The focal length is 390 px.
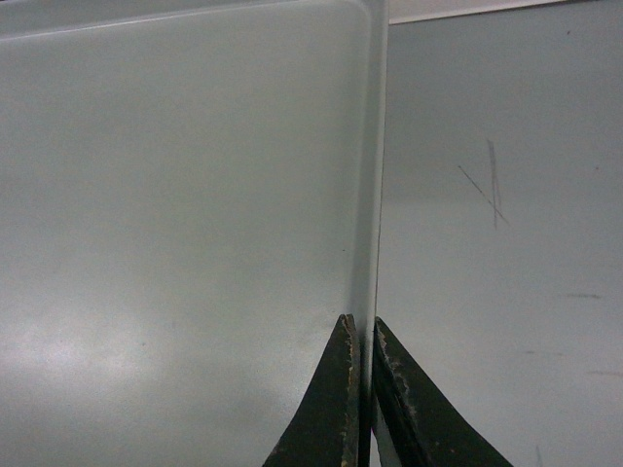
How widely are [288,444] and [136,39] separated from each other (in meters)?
0.207

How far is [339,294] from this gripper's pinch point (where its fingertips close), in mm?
15

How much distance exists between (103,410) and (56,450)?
0.017m

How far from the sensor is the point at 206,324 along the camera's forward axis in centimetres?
11.7

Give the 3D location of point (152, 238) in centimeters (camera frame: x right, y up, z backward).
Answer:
(-5.7, 0.0, -13.5)

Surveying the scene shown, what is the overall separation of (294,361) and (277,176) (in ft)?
0.208

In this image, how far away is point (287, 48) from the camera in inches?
6.68

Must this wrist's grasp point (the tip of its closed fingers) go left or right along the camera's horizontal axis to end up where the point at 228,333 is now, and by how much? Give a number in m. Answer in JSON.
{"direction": "left", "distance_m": 0.035}

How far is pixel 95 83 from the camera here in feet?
0.613

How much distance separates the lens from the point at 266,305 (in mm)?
117

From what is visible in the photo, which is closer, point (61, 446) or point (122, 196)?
point (61, 446)

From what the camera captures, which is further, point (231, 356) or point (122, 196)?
point (122, 196)

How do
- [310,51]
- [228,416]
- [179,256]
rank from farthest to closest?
[310,51]
[179,256]
[228,416]

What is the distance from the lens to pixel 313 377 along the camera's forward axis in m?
0.076

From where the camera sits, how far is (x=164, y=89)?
0.174 m

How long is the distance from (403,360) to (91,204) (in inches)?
5.15

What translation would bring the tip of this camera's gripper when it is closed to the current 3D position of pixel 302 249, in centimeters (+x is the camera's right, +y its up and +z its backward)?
(-1.4, 2.0, -2.1)

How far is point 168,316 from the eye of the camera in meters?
0.120

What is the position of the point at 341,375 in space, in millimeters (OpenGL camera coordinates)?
(5, -27, -77)

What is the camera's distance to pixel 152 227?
137mm

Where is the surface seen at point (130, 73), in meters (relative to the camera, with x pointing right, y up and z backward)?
(-0.088, 0.079, -0.185)

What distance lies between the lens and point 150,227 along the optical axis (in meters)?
0.137

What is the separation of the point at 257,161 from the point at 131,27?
0.402 feet

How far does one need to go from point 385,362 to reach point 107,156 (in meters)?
0.141

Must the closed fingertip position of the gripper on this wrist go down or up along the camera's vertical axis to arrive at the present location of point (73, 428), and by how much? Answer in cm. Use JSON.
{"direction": "down", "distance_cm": 3.3}

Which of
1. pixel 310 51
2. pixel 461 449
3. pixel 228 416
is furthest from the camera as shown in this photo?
pixel 310 51

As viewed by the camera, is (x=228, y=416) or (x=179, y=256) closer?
(x=228, y=416)
